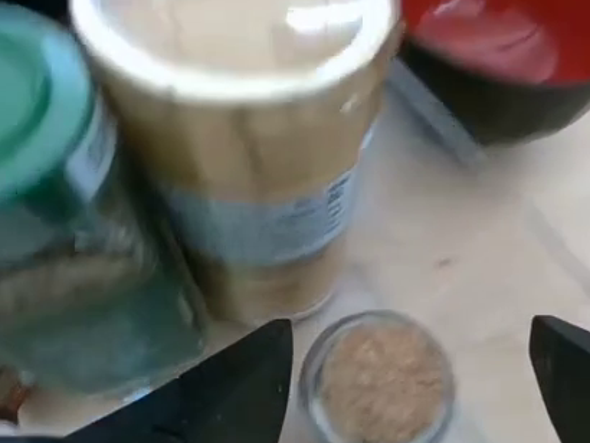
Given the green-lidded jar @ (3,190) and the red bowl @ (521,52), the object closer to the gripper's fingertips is the green-lidded jar.
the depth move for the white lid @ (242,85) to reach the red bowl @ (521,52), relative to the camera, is farther
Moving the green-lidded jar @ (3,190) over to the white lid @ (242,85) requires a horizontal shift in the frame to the right.
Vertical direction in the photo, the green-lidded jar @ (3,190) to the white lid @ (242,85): up.
